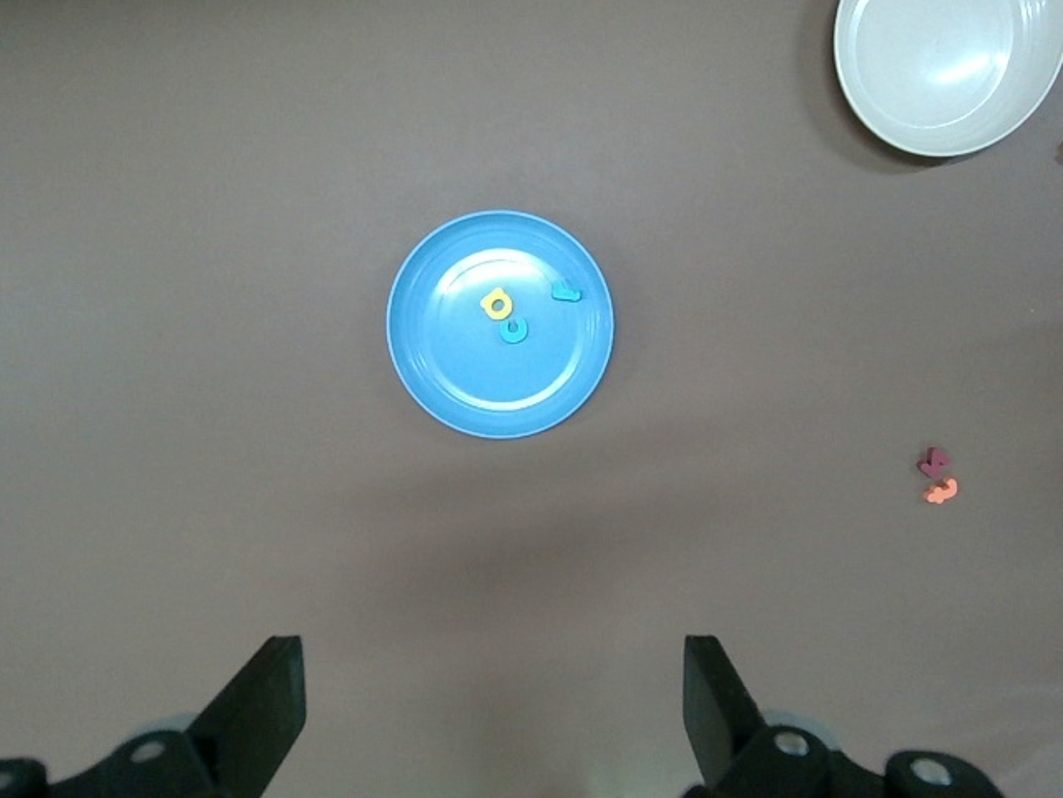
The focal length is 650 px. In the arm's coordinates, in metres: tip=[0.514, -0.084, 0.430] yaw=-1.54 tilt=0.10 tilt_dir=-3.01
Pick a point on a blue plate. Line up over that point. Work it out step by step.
Blue plate: at (500, 306)
Where the gripper would land: (520, 387)
Error right in the image ≈ -0.016 m
Error up in the image ≈ 0.073 m
Image right, in the arm's axes = (cos(yaw), sin(yaw)) = (cos(-1.54), sin(-1.54)) = (0.031, -1.000)
Image up, in the arm's axes = (-sin(yaw), cos(yaw)) = (1.000, 0.031)
Move = error right * image right + error up * image up = -0.016 * (0.031, -1.000) + 0.073 * (1.000, 0.031) = (0.073, 0.018) m
Target = tip + move = (0.514, -0.084) + (0.073, 0.018) = (0.587, -0.066) m
Distance to move = sqrt(0.073^2 + 0.018^2) = 0.075 m
Lined up before moving (within 0.02 m)? 0.075 >= 0.02, so no
